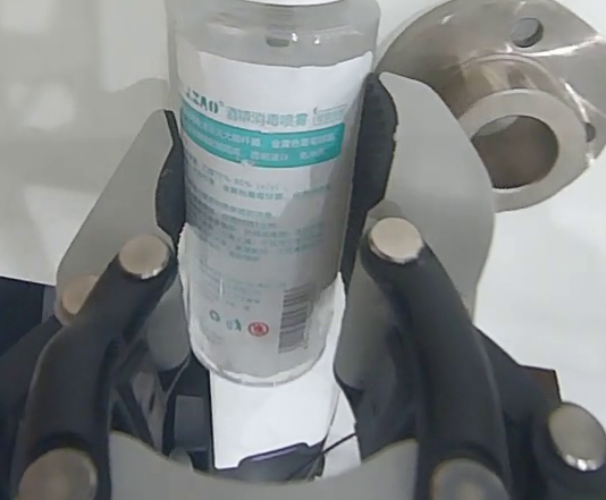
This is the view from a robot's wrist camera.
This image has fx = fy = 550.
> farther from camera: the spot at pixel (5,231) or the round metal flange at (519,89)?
The spot at pixel (5,231) sits farther back.
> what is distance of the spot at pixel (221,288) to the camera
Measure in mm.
121 millimetres or so.
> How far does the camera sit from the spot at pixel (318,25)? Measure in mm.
It's roughly 85 millimetres from the lens.
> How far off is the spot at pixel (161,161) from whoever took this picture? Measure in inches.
Roughly 4.1 inches.
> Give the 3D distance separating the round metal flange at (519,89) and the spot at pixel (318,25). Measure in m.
It's about 0.048 metres.
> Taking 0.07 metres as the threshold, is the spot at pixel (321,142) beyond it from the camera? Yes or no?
Yes
